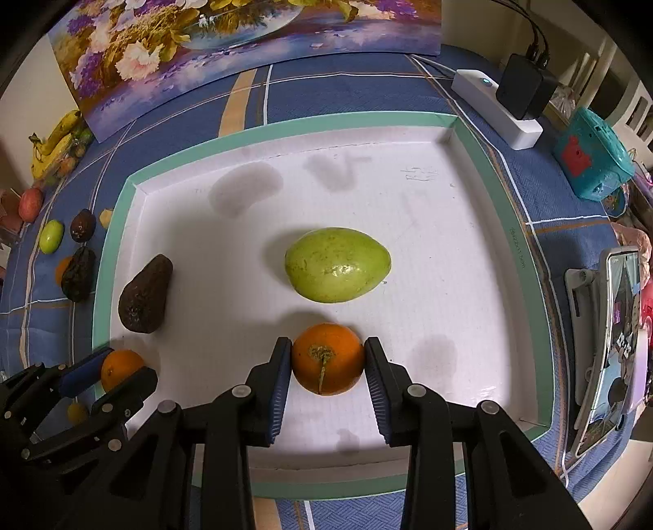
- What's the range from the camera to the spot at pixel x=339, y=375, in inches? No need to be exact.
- 4 inches
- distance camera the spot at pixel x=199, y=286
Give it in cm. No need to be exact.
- 15 centimetres
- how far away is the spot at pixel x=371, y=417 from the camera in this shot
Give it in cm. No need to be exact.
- 12 centimetres
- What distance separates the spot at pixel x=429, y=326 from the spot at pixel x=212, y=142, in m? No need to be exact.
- 0.20 metres
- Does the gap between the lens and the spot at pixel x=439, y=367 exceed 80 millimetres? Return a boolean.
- True
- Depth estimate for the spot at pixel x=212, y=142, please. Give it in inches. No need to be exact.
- 6 inches
